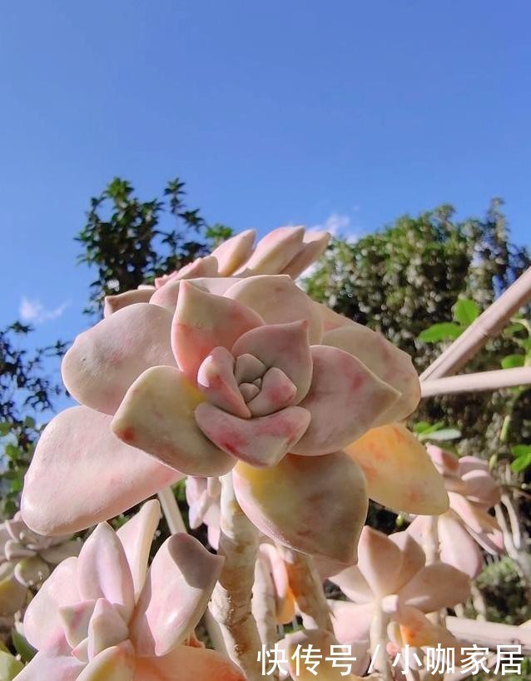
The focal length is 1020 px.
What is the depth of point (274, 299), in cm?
24.5
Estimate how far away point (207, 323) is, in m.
0.230
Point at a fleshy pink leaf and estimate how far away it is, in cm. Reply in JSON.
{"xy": [86, 474], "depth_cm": 23.0}
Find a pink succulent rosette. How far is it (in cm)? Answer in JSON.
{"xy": [229, 405], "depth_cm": 22.5}
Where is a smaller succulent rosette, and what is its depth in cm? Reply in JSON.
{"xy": [464, 513], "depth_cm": 40.8}
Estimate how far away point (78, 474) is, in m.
0.231
